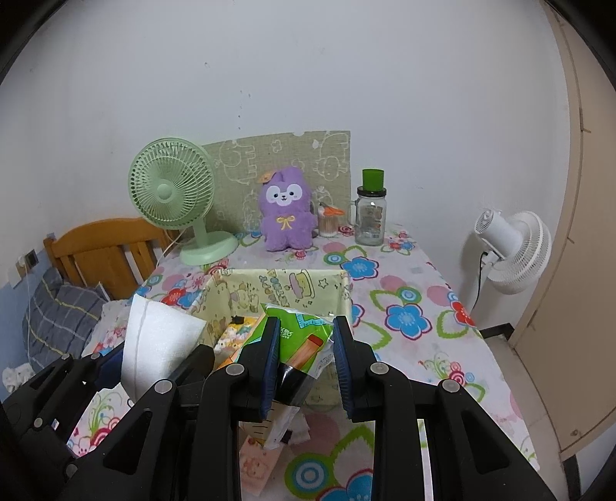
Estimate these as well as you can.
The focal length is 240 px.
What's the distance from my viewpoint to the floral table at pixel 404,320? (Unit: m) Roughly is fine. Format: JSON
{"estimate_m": 0.35}
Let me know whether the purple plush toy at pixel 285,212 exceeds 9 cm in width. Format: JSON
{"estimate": true}
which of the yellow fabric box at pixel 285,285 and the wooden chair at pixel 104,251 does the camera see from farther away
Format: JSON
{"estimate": "wooden chair"}
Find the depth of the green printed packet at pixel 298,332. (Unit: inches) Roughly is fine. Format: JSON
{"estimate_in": 4}
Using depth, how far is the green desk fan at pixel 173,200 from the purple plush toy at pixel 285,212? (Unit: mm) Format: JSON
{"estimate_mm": 261}
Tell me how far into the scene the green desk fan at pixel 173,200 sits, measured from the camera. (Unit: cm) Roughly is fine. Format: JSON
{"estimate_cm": 43}
